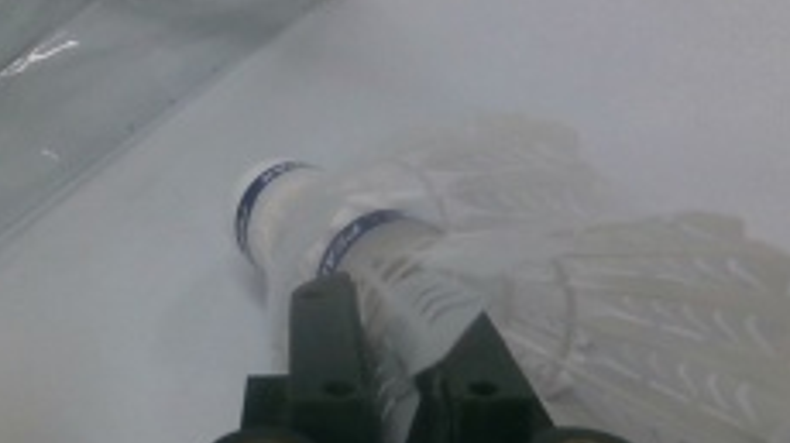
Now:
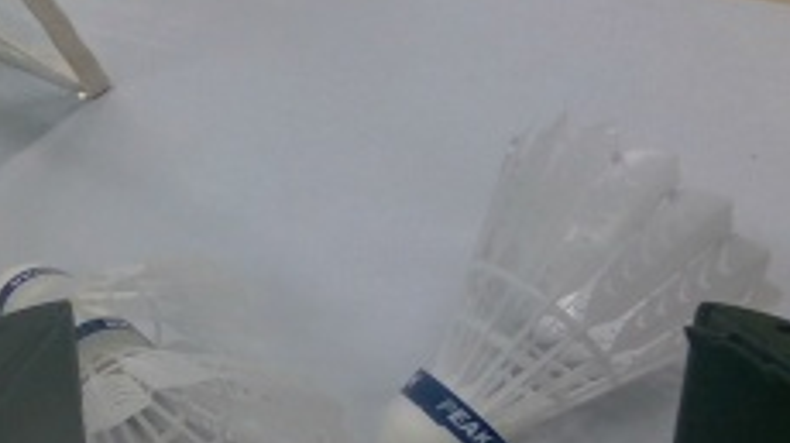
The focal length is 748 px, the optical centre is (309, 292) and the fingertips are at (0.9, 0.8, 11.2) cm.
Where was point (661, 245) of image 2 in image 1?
out of view
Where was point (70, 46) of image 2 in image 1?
out of view
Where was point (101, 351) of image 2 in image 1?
[382, 253]
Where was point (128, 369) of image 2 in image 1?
[429, 264]
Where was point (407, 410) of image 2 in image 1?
out of view
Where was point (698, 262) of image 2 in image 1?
out of view
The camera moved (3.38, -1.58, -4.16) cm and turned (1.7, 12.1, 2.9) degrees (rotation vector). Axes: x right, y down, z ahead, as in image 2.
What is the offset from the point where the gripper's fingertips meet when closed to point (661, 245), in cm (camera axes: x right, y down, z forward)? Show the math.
Match in image 1: out of view, so can't triangulate
Depth by eye ~ 13.4 cm
Right of the camera = (x - centre x) * depth / focal length = (661 - 309) * 13.4 / 748 = 6.3 cm
Down from the camera = (y - centre y) * depth / focal length = (245 - 292) * 13.4 / 748 = -0.8 cm
From the fingertips = (right, down, depth) - fingertips = (6.3, -0.8, 13.4) - (0.9, 0.8, 11.2) = (5.4, -1.6, 2.2) cm
Between the fingers? no
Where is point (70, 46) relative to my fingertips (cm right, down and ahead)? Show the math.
Match in image 1: out of view, so can't triangulate
Depth by eye ~ 27.1 cm
Right of the camera = (x - centre x) * depth / focal length = (70 - 309) * 27.1 / 748 = -8.7 cm
Down from the camera = (y - centre y) * depth / focal length = (46 - 292) * 27.1 / 748 = -8.9 cm
From the fingertips = (right, down, depth) - fingertips = (-8.7, -8.9, 27.1) - (0.9, 0.8, 11.2) = (-9.6, -9.7, 15.9) cm
Between the fingers? no
